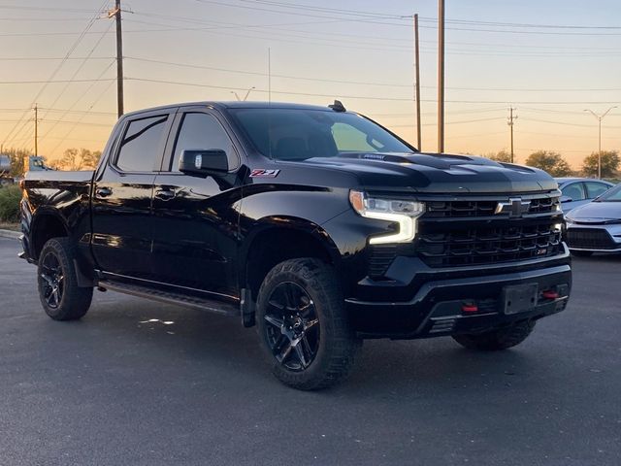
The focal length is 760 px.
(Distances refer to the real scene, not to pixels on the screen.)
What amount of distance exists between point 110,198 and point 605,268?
26.0 feet

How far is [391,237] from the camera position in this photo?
14.7 ft

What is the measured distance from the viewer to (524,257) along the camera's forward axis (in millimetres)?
5031

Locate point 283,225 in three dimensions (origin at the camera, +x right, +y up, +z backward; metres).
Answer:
(-0.17, 0.05, -4.94)

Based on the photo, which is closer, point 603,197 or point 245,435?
point 245,435

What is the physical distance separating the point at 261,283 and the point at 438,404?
1.47 meters

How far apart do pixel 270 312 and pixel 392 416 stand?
113 cm

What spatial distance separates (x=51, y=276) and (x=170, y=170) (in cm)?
232

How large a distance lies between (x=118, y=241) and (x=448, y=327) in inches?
126

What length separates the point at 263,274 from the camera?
17.8 feet

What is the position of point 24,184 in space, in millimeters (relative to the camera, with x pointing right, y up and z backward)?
(-2960, 497, -7918)

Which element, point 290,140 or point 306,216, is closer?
point 306,216

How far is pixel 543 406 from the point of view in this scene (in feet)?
15.3

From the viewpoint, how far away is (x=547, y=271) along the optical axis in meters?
5.06

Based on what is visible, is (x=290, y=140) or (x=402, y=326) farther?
(x=290, y=140)

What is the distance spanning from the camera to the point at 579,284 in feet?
32.0

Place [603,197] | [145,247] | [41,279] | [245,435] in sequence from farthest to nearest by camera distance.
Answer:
[603,197] → [41,279] → [145,247] → [245,435]

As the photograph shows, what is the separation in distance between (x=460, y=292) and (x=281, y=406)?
1294 mm

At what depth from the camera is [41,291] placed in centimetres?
778

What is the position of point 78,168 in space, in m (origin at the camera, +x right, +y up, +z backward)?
(-2.50, 0.69, -8.23)

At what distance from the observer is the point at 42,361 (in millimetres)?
5977

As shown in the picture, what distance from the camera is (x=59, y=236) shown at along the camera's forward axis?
7.84m

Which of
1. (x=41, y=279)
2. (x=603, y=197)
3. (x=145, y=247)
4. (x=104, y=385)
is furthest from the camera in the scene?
(x=603, y=197)
